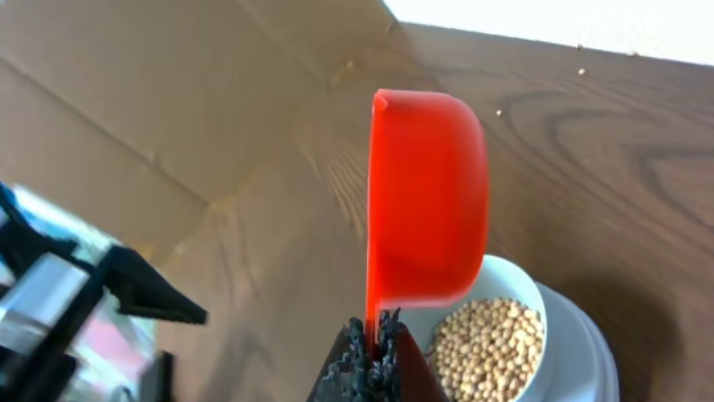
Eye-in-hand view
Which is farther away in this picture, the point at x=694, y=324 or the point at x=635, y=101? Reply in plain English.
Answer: Looking at the point at x=694, y=324 and the point at x=635, y=101, the one further back is the point at x=635, y=101.
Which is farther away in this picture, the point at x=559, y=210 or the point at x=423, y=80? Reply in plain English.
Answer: Looking at the point at x=559, y=210 and the point at x=423, y=80, the one further back is the point at x=423, y=80.
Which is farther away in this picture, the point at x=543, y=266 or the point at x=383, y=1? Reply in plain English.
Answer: Looking at the point at x=543, y=266 and the point at x=383, y=1, the one further back is the point at x=383, y=1.
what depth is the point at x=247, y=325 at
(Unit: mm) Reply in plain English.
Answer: The point at x=247, y=325 is at a depth of 627 mm.
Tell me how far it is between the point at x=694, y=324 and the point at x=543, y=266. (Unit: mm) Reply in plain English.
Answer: The point at x=543, y=266 lies at a distance from the point at x=694, y=324 of about 114 mm.
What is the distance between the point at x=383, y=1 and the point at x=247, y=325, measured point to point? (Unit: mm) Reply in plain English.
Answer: The real-world distance between the point at x=383, y=1 and the point at x=247, y=325 is approximately 728 mm.
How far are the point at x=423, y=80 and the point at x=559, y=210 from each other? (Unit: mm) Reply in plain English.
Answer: The distance from the point at x=423, y=80 to the point at x=559, y=210 is 395 mm.
